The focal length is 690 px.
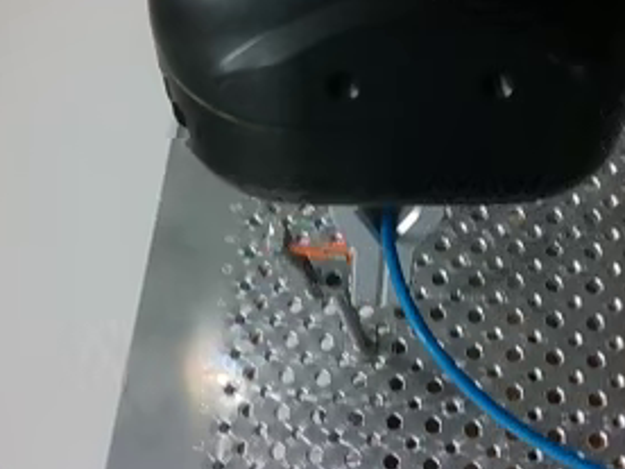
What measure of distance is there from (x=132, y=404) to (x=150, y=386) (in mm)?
13

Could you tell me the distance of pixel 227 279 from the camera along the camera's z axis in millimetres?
396

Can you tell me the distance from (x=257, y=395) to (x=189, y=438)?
0.138 ft

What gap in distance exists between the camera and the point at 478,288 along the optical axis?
37.0 centimetres

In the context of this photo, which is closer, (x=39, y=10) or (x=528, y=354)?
(x=528, y=354)

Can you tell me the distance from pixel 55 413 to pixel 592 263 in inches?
12.02

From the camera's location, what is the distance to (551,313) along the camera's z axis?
1.181 feet

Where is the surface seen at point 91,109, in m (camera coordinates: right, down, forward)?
(-0.147, -0.083, 0.463)

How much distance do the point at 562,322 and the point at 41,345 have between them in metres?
0.292

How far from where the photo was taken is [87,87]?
0.471 metres

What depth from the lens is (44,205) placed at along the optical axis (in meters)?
0.440

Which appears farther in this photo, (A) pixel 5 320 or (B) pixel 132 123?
(B) pixel 132 123

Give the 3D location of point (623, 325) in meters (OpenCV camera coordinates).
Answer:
(0.160, 0.047, 0.352)

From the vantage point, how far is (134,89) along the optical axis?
1.521 ft

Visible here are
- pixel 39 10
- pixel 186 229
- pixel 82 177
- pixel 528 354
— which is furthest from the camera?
pixel 39 10

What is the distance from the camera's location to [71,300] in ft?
1.348

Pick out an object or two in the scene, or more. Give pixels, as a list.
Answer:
- orange clip (318, 252)

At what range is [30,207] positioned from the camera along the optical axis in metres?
0.441
